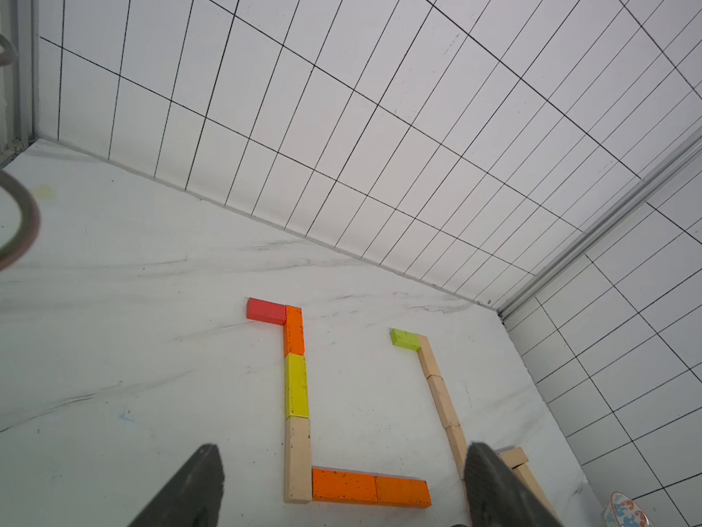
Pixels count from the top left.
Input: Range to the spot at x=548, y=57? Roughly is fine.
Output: 61 cm
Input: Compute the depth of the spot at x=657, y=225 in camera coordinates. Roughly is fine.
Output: 79 cm
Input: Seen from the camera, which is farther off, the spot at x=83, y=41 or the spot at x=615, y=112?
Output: the spot at x=615, y=112
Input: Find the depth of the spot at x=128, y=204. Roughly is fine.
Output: 53 cm
